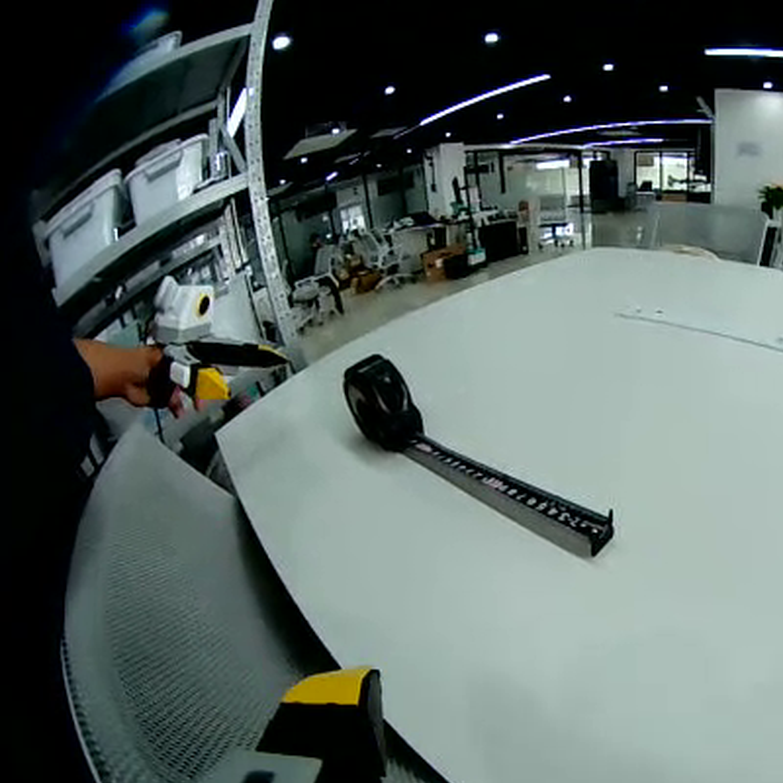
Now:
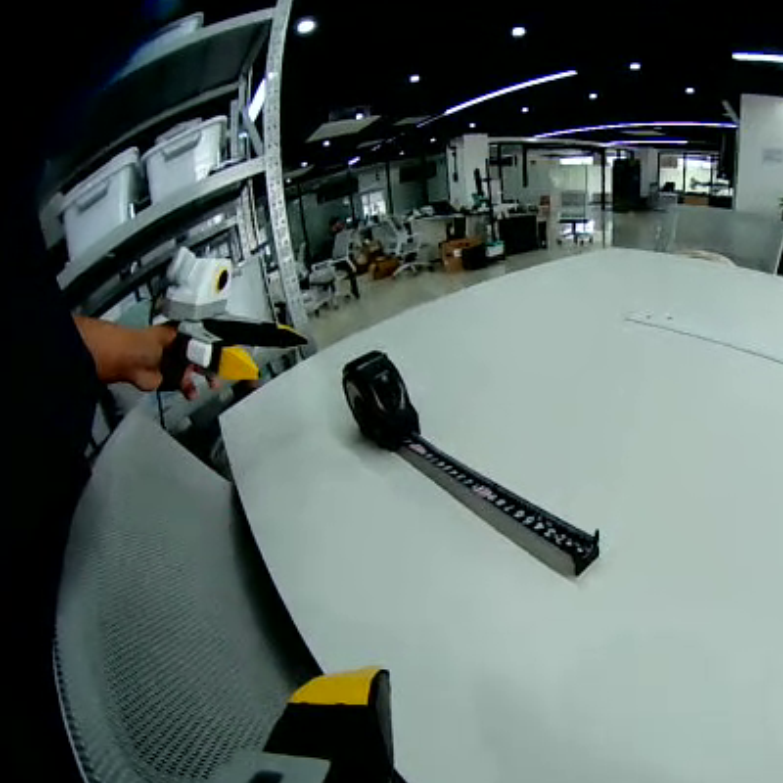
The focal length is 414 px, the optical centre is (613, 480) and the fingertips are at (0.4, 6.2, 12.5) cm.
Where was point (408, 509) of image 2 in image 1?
[415, 506]
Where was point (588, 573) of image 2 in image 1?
[604, 553]
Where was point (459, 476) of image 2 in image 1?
[467, 471]
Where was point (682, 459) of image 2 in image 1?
[684, 442]
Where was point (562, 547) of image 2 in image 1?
[577, 529]
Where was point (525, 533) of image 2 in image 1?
[538, 519]
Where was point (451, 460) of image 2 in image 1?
[458, 456]
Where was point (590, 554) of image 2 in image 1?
[605, 534]
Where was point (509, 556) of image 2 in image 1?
[522, 543]
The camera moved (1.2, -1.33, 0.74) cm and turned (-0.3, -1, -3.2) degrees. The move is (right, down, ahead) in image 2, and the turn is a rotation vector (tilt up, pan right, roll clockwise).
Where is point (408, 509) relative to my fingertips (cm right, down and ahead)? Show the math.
Match in image 1: (415, 506)
Lens distortion: too large to triangulate
Depth ≈ 30.4 cm
Right of the camera ≈ -16.5 cm
Down from the camera ≈ 2.4 cm
Offset = (right, down, depth) − fingertips = (-16.5, 2.4, 30.4) − (0.4, 6.2, 12.5) = (-16.9, -3.8, 17.9) cm
Between the fingers? no
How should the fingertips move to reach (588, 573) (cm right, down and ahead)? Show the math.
Match in image 1: (604, 553)
Lens distortion: small
Corrected for the turn = (604, 553) rotated by (0.3, 1, 3.2) degrees = (607, 550)
Parallax in y = 550 − 573 = -23 px
Pixels from centre = 550 − 480 = 70 px
Depth = (focal length × move down − pixels from centre × move ahead) / parallax = (414 × (-1.33) − 70 × 0.74) / (-23) = (-550.62 − 51.8) / (-23) = -602.42 / (-23) = 26.2 cm
Right of the camera ≈ -1.7 cm
Down from the camera ≈ 6.0 cm
Offset = (right, down, depth) − fingertips = (-1.7, 6.0, 26.2) − (0.4, 6.2, 12.5) = (-2.1, -0.2, 13.7) cm
Between the fingers? no
